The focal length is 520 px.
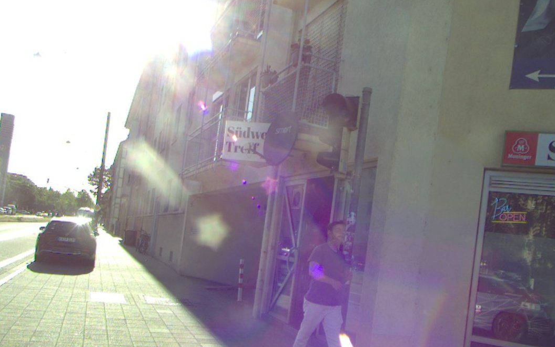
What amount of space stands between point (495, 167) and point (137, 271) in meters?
13.1

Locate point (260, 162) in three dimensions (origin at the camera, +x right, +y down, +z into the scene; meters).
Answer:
(-0.28, -0.16, 8.39)

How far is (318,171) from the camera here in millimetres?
8540

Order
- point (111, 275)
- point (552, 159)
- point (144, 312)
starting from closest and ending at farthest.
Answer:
point (552, 159) < point (144, 312) < point (111, 275)

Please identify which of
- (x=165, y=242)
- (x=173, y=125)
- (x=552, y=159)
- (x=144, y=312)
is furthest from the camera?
(x=173, y=125)

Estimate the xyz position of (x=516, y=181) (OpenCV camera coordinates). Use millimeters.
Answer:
(2881, 107, 6324)

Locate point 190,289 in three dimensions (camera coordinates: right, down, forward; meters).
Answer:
(-2.30, 2.93, 13.43)

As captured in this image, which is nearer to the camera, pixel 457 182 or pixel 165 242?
pixel 457 182

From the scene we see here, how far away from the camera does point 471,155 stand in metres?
6.56

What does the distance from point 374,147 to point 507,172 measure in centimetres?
165

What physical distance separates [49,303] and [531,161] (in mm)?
7677

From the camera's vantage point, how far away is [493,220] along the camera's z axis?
639 cm

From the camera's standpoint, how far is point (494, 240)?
20.9ft

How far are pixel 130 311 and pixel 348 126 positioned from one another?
509 cm

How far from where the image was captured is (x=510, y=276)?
20.4 feet

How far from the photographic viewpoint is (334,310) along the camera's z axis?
5.75 meters

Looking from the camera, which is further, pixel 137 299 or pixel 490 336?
pixel 137 299

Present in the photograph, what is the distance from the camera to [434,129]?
6767 millimetres

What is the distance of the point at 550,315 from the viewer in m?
5.99

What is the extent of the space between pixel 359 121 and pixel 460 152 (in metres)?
1.38

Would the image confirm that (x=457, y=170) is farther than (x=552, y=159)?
Yes

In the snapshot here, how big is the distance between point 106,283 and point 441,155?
9.19 m

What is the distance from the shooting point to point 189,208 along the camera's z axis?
686 inches
